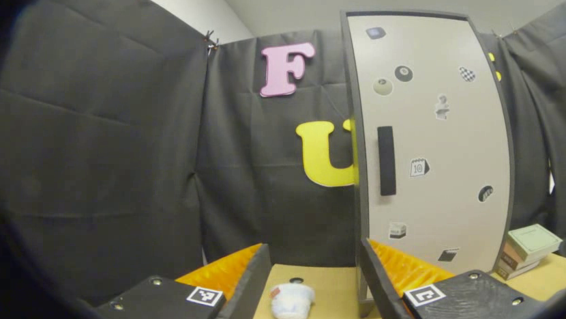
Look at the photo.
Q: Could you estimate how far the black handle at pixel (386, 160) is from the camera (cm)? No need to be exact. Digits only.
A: 37
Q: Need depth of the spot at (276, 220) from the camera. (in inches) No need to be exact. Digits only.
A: 39
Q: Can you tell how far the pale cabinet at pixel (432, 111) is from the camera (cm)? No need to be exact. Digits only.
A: 37
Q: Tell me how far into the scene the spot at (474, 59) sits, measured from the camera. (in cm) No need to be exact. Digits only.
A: 32
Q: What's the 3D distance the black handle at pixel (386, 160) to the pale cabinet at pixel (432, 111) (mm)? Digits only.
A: 166
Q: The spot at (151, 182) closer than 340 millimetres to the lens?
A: No
